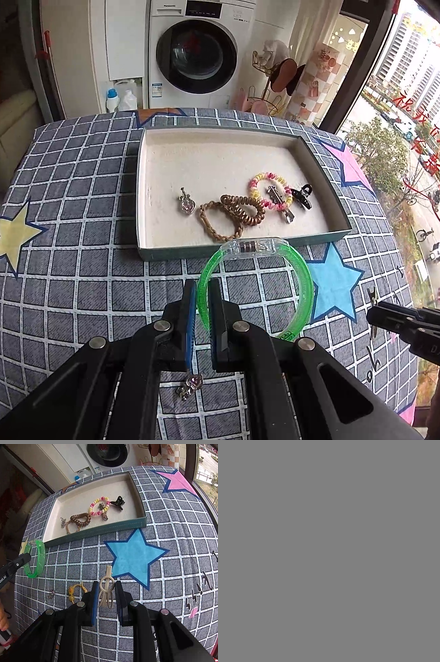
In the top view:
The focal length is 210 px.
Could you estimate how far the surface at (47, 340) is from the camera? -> It's about 14.5 centimetres away.
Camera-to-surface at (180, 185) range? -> The depth is 28.6 centimetres.
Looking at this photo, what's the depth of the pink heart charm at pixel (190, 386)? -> I'd estimate 15.8 centimetres.
